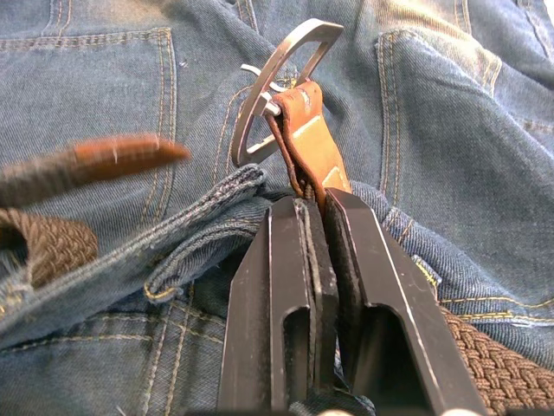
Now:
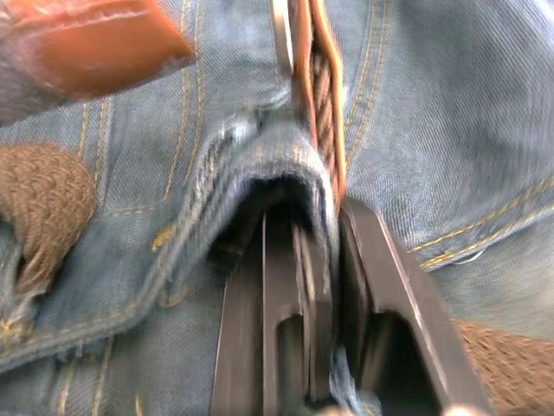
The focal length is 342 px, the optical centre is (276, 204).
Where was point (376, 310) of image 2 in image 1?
on the gripper
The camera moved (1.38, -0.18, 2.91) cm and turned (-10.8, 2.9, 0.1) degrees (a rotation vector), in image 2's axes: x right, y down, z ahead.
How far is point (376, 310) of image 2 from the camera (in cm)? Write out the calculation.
Match in image 1: it moves with the camera, so can't triangulate
Depth by eye ≈ 5.7 cm
